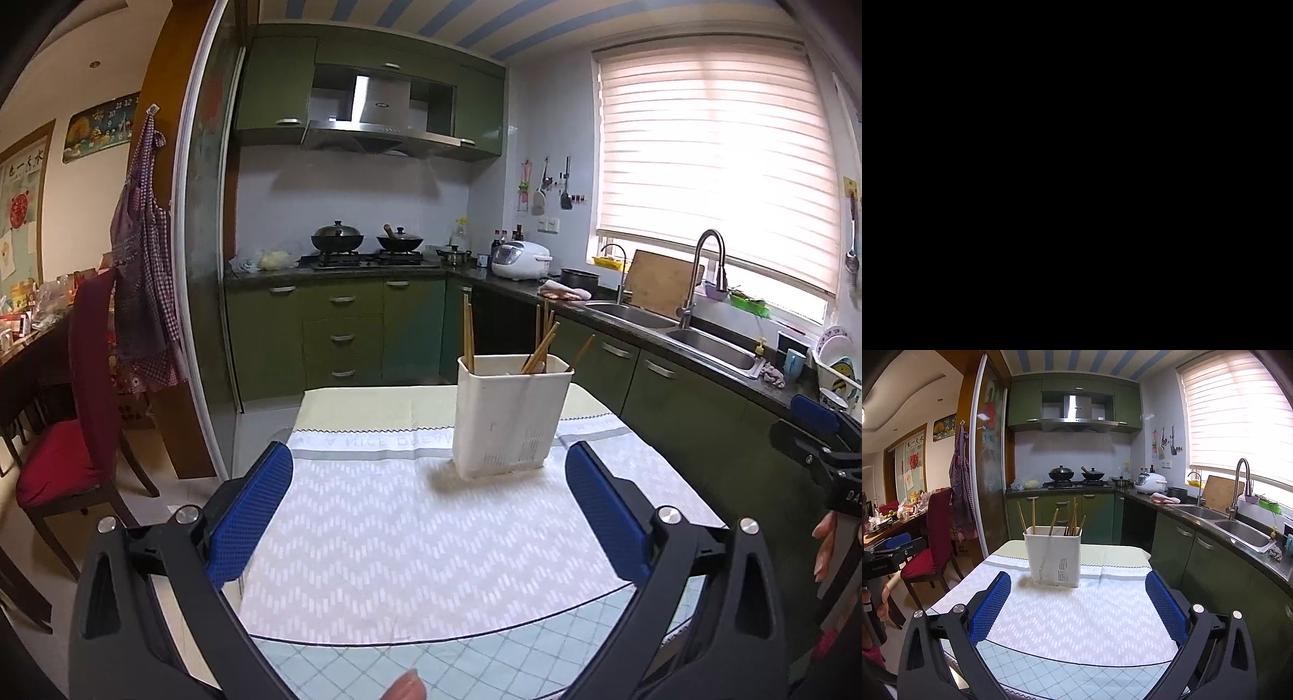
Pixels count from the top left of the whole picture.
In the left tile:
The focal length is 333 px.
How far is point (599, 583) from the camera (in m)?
0.257
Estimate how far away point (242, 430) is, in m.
1.573
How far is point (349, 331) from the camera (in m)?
1.848
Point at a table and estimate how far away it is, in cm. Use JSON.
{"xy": [431, 544], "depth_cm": 32.3}
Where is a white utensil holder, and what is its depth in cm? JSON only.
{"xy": [511, 415], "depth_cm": 39.5}
